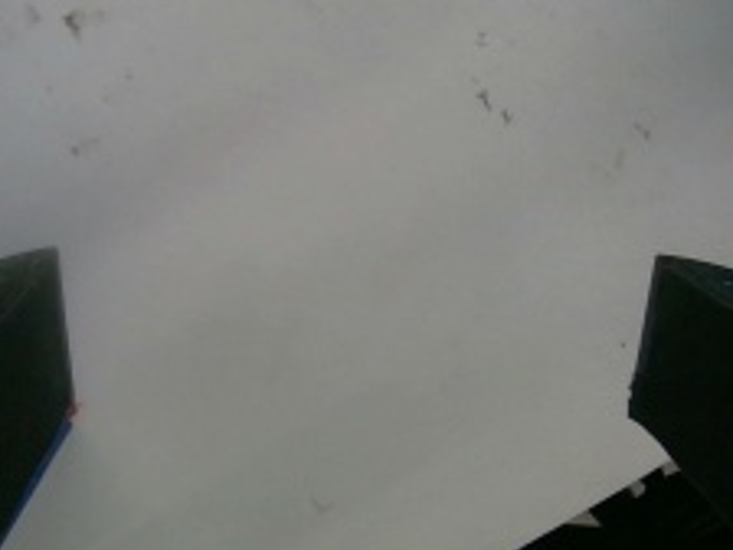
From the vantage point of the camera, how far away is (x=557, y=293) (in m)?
0.276

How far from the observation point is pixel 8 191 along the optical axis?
23.1cm

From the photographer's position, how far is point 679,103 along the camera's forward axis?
0.880 ft

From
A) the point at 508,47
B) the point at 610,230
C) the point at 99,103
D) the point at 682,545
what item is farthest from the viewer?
the point at 682,545

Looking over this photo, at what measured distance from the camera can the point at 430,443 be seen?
0.280 m

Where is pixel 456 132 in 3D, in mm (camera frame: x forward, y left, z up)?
(255, -31, 51)

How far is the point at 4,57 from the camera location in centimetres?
22.2

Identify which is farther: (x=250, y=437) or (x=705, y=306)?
(x=250, y=437)

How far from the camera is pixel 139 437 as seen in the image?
259 mm

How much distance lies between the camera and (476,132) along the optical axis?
0.842 feet

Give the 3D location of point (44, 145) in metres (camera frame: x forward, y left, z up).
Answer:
(0.230, 0.111, 0.044)

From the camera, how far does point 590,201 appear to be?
270 mm

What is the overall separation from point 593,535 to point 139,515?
0.944ft

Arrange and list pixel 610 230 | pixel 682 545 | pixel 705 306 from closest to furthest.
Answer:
pixel 705 306 → pixel 610 230 → pixel 682 545

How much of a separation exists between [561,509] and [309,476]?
102 mm

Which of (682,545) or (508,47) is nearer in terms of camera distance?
(508,47)

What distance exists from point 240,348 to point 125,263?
5.2cm

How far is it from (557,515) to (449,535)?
0.044 meters

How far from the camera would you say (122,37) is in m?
0.228

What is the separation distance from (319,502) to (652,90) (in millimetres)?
196

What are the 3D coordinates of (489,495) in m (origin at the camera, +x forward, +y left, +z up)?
(0.289, -0.047, -0.086)

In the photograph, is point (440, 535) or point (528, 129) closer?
point (528, 129)

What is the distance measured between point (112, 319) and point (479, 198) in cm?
13.9
